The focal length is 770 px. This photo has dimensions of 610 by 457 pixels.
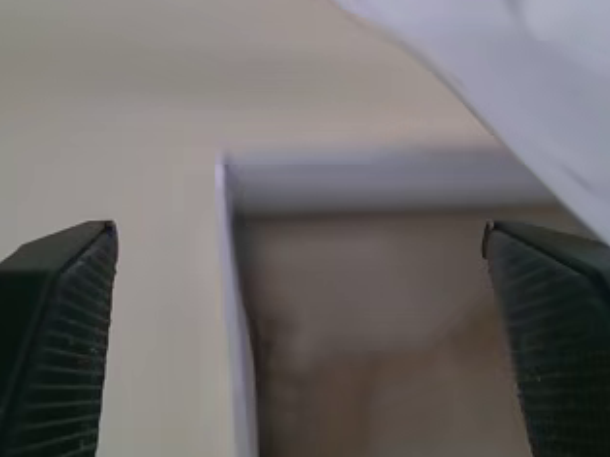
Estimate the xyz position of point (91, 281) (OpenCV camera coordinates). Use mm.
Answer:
(-24, 6, 85)

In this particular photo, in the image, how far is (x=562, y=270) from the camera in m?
0.081

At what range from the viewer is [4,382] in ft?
0.205

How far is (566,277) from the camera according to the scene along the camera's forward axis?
0.081m

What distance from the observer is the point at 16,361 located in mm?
64

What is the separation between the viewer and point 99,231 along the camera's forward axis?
0.302 ft

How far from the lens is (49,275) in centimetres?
7.3

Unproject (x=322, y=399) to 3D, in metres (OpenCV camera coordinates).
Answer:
(0.003, 0.036, 0.166)

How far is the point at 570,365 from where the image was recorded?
0.081 meters

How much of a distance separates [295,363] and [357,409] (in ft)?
0.054

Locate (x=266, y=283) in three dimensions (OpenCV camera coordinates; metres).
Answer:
(-0.009, 0.013, 0.177)

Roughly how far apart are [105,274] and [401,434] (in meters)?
0.092

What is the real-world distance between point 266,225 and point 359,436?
54mm

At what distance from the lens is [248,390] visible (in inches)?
6.44

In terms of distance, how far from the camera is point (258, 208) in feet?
0.612
